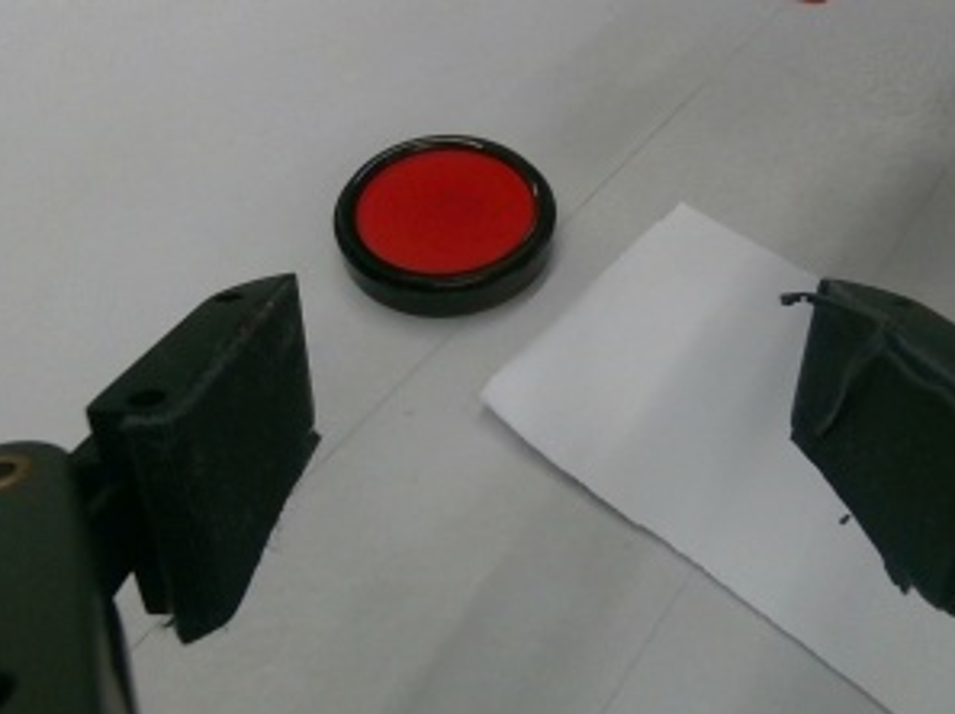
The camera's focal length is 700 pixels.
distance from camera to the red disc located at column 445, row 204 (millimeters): 219
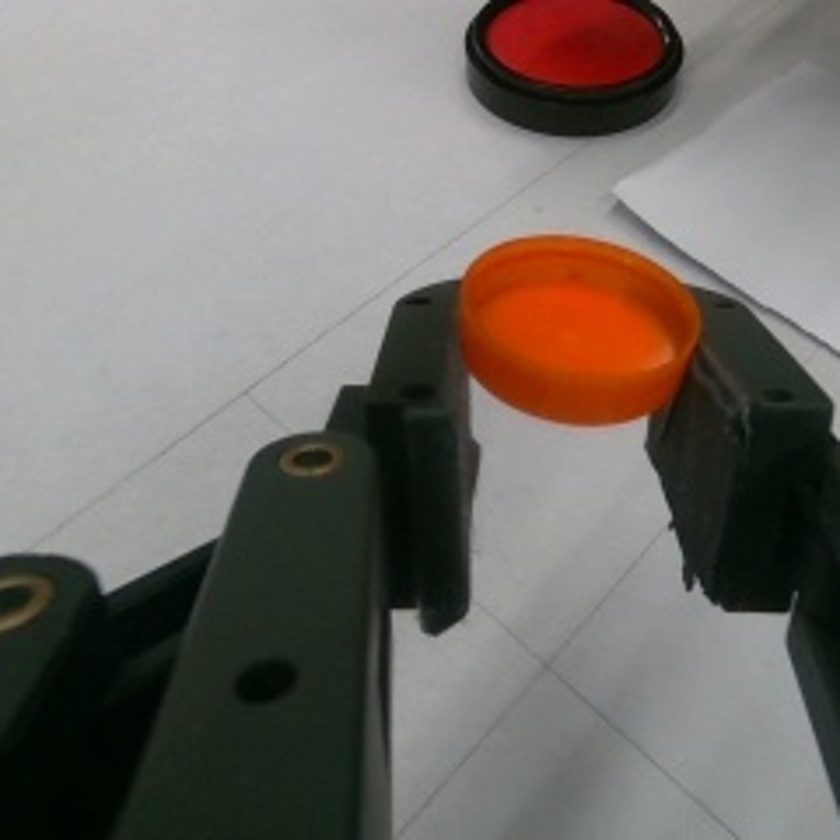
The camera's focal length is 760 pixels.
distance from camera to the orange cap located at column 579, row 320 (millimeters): 104
